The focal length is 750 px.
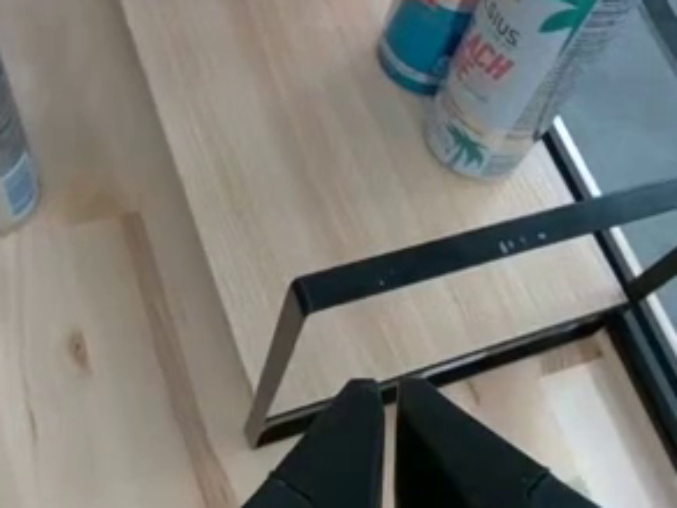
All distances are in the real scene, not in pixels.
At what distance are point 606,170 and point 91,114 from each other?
1319 mm

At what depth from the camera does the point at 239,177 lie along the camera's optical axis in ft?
1.226

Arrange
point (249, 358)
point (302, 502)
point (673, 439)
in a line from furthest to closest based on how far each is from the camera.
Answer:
point (673, 439) > point (249, 358) > point (302, 502)

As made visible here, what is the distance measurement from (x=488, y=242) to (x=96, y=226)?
246 mm

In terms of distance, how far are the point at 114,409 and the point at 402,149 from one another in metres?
0.195

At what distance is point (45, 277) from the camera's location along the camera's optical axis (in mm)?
378

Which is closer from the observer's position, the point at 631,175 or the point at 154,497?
the point at 154,497

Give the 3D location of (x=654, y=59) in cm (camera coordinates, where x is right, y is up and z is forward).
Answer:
(70.9, 43.5, 171.5)

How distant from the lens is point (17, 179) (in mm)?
359

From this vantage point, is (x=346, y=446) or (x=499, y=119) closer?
(x=346, y=446)

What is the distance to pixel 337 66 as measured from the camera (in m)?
0.415

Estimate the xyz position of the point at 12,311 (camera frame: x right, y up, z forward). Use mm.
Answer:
(-161, -29, 367)

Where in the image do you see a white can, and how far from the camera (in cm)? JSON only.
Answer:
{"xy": [552, 17], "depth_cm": 29.3}

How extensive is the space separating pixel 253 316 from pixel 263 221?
0.164ft

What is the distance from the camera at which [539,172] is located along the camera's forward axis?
40.7 cm

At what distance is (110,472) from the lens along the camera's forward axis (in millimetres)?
342

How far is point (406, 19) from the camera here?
37.8 centimetres

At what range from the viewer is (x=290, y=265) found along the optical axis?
35.7 cm
